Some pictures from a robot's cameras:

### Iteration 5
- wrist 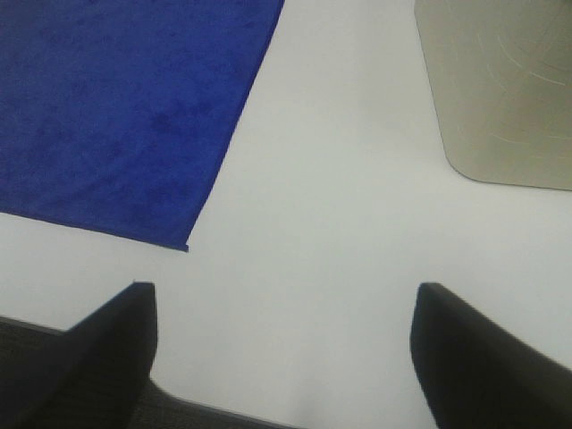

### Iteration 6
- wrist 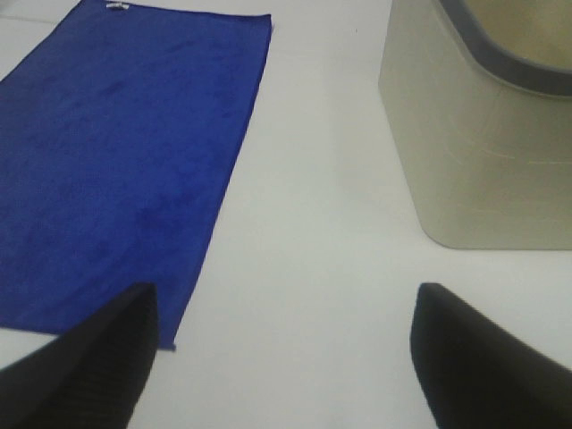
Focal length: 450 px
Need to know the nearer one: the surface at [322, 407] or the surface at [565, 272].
The surface at [322, 407]
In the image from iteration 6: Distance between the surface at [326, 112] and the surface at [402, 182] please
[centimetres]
10.0 cm
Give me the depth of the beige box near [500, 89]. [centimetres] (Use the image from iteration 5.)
32.1 cm
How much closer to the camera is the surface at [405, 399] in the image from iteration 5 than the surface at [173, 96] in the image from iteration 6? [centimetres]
6.9 cm
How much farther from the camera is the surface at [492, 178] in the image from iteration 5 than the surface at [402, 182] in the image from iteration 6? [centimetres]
7.1 cm
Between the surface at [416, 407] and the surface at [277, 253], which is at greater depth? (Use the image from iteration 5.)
The surface at [277, 253]
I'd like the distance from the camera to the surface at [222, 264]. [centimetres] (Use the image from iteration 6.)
28.7 cm
